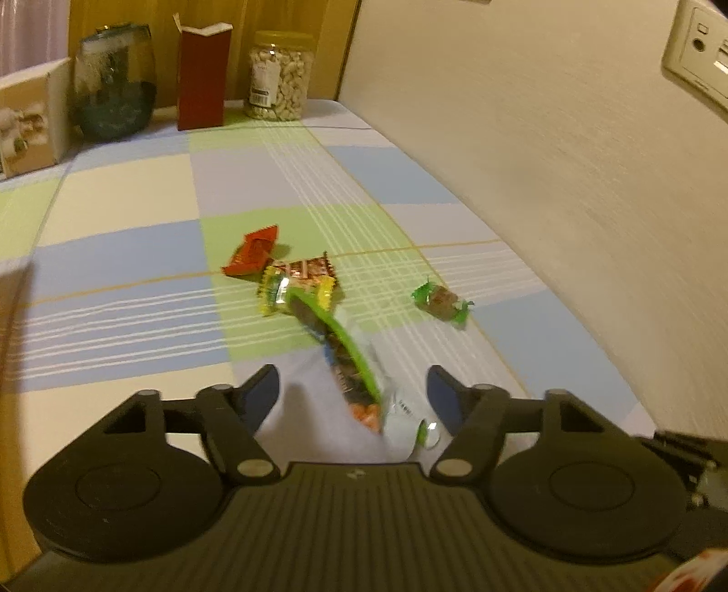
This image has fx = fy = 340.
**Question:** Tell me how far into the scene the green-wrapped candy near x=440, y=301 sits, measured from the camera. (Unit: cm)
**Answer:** 24.0 cm

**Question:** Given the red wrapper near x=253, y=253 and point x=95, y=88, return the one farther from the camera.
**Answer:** point x=95, y=88

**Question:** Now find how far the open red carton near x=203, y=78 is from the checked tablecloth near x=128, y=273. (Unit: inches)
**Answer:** 11.9 in

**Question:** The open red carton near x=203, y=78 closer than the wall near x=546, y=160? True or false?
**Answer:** false

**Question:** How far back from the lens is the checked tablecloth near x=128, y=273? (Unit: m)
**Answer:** 0.212 m

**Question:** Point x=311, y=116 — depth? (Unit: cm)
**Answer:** 50.6 cm

